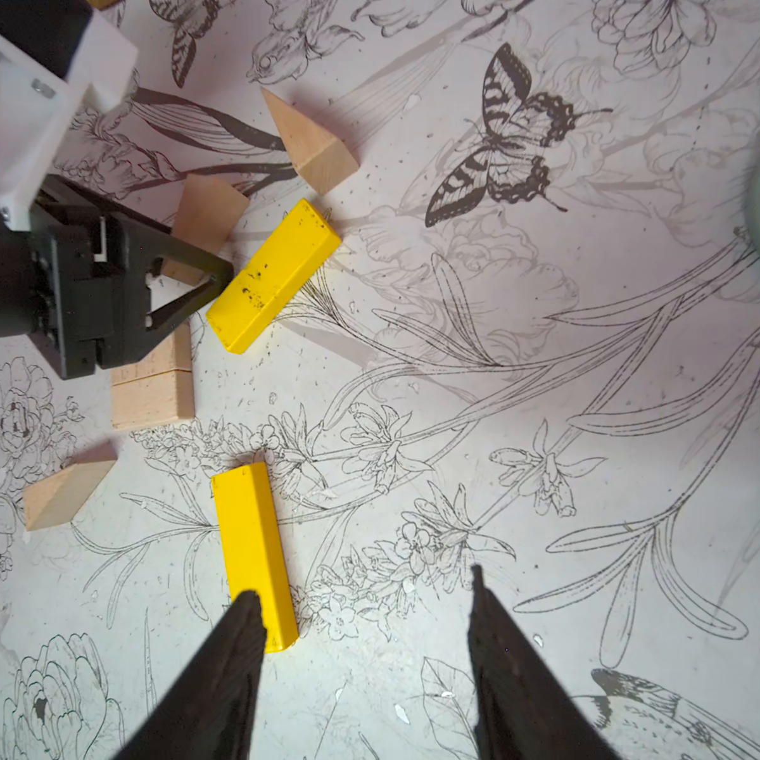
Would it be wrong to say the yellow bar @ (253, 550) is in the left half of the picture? no
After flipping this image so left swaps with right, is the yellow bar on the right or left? right
